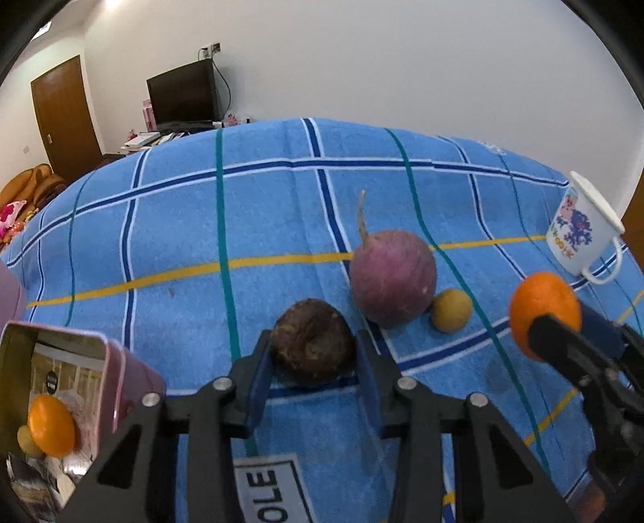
Prompt: To place the blue cloth at (181, 225) at the horizontal centre of the image, should we move it left or right?
Response: right

Prompt: If the brown fruit at (312, 346) is the reference, is the blue cloth at (181, 225) closer to the camera or farther away?
Response: farther

Prompt: Which direction in the image, down or up, should the blue cloth at (181, 225) be moved toward the brown fruit at (312, 346)?
Response: down

Prompt: With the gripper camera view in mind, would the brown fruit at (312, 346) be narrower than 0.7 inches? (yes/no)
Response: no

Prompt: From the camera's view, does the purple fruit at (393, 278) sit to the right or to the left of the blue cloth at (181, 225)?
Response: right

Prompt: The blue cloth at (181, 225) stays where it is. Does the brown fruit at (312, 346) need to be moved left or right to reach it?
Response: left

